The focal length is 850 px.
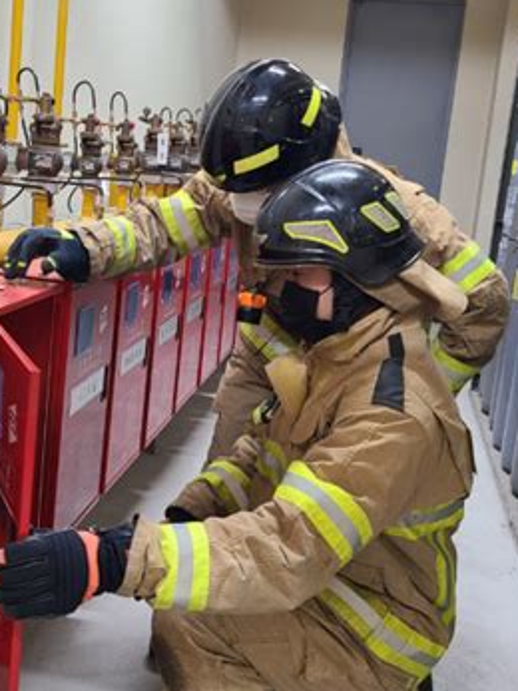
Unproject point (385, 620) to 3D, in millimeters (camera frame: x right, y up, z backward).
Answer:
(220, -485, -1555)

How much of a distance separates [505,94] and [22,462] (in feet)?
18.2

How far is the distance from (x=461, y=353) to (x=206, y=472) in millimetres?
704

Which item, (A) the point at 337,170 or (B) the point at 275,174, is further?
(B) the point at 275,174

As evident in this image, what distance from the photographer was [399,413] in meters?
1.36

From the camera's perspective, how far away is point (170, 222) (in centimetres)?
214

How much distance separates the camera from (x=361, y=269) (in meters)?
1.41

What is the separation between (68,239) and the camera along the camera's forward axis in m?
1.80

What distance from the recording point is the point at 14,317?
5.98ft

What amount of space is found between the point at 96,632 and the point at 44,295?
935 mm

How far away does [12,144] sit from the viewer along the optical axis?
2034mm

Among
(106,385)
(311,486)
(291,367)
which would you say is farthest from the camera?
(106,385)

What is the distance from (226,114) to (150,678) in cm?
128

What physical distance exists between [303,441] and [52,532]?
1.57 feet

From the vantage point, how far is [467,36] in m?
6.24

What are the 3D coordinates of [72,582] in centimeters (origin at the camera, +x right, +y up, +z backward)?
(-26, -33, -120)

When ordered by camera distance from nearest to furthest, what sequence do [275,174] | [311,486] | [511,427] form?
1. [311,486]
2. [275,174]
3. [511,427]

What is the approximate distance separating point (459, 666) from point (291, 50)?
5.22 meters

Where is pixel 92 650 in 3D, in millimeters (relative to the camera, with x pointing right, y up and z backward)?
(-401, -730, -2052)

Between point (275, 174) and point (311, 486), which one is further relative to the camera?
point (275, 174)

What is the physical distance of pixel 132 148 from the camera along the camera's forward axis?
289 centimetres

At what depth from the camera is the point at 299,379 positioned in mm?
1514

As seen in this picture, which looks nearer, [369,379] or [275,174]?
[369,379]
